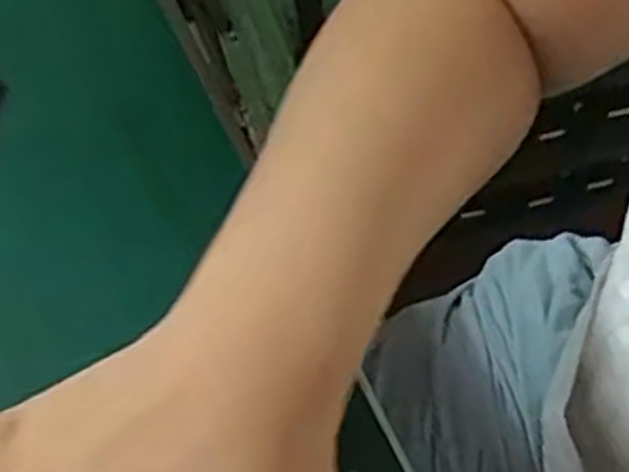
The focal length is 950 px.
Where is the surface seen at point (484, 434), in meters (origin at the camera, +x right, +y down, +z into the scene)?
(0.092, 0.107, 0.502)

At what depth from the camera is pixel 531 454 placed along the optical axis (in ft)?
1.658

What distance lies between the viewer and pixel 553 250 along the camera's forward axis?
57.5cm

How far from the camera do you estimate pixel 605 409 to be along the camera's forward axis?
335mm

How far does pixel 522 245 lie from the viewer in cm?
60.7

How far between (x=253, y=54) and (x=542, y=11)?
742mm

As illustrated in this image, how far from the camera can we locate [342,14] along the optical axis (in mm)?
366

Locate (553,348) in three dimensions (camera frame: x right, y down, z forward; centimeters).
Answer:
(12.9, 6.1, 50.4)

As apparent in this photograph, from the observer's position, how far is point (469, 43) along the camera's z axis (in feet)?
1.154

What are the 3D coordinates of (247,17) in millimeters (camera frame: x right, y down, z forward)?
(-73, -241, 1070)

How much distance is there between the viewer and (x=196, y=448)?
9.20 inches

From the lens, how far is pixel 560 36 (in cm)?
35.9

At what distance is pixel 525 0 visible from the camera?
1.190 feet
